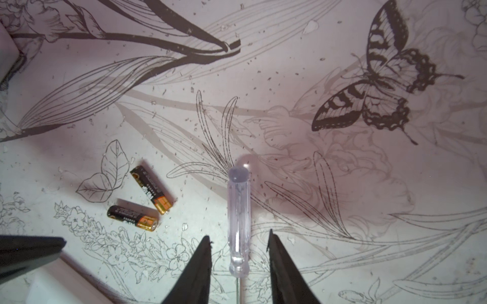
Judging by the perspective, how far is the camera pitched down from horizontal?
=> about 80 degrees
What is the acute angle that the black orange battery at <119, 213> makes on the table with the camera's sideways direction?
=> about 13 degrees
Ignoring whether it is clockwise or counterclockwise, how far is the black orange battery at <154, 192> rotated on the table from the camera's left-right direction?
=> about 49 degrees
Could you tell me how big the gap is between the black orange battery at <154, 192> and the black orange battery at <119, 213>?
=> about 11 millimetres
